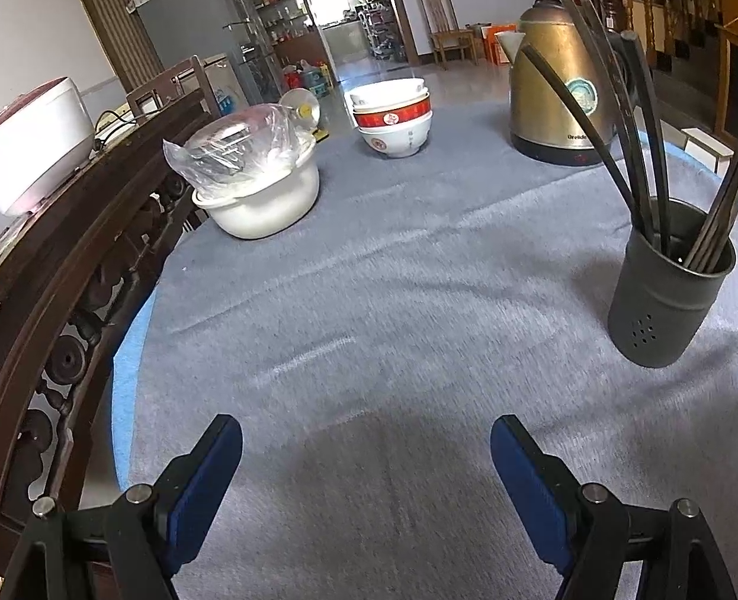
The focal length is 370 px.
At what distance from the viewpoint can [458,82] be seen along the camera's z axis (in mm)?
2947

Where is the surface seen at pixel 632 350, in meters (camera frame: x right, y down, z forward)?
(0.194, 0.034, 0.215)

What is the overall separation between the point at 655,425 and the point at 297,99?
2.610 meters

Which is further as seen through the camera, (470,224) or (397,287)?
(470,224)

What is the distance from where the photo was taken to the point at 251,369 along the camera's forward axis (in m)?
0.312

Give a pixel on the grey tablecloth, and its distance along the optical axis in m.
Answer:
(394,271), 0.351 m

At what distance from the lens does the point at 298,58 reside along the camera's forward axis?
3.545 m

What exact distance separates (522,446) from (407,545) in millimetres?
143

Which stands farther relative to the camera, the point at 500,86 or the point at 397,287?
the point at 500,86

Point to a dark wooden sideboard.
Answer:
[27,295]

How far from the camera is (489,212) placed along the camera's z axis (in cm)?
38.1

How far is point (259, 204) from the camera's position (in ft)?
1.360

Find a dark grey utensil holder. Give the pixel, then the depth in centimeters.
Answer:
[667, 289], 16.3 centimeters

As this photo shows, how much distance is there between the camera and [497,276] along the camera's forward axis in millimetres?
312

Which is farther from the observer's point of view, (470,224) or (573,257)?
(470,224)

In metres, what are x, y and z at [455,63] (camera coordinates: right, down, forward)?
(1.025, -2.831, 3.579)

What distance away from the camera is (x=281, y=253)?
0.428 m

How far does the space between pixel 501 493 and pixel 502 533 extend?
0.027 meters

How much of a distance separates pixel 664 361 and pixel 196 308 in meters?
0.468

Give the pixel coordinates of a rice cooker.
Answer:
[33,141]

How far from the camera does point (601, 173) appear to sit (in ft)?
1.266

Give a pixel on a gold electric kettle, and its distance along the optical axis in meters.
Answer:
(537, 110), 0.389 meters
